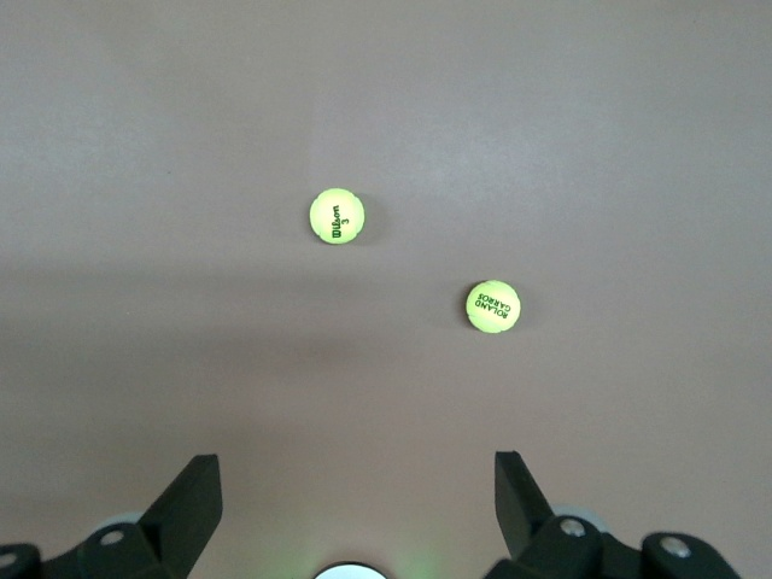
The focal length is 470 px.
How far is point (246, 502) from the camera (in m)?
0.70
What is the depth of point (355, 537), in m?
0.70
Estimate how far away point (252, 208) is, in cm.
62.1
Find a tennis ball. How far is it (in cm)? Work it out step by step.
Position in the image: (335, 210)
Edges: (318, 196), (356, 235)
Apparent span = √((356 - 318)² + (235 - 196)²) = 54 px
True span ≈ 6.6 cm
Distance from the camera = focal length × true span / apparent span = 470 × 6.6 / 54 = 57.4 cm
